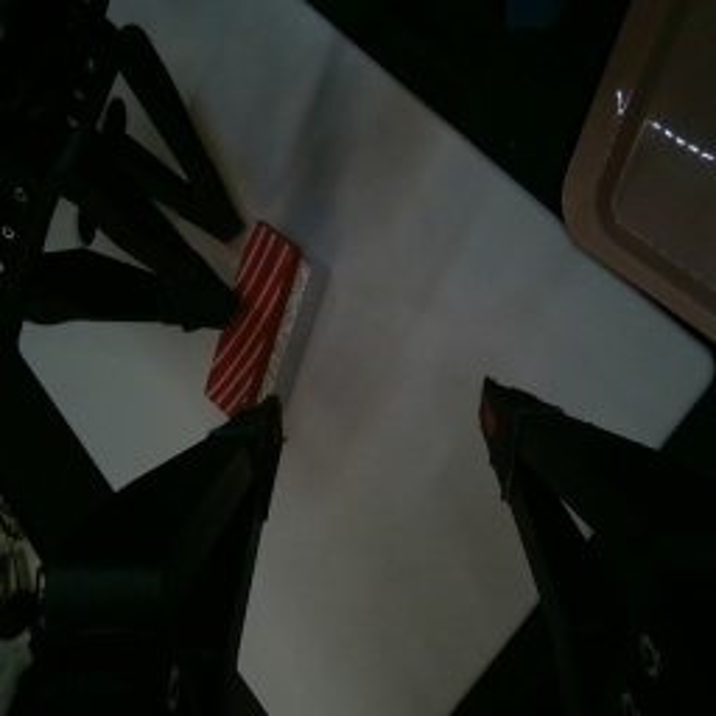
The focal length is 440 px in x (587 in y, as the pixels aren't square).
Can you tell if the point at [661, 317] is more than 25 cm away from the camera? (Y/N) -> N
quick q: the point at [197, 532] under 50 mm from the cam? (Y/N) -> N
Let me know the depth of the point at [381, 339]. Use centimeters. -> ~22.7 cm
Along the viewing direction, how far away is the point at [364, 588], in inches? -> ~9.4 in
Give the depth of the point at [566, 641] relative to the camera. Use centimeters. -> ~10.1 cm
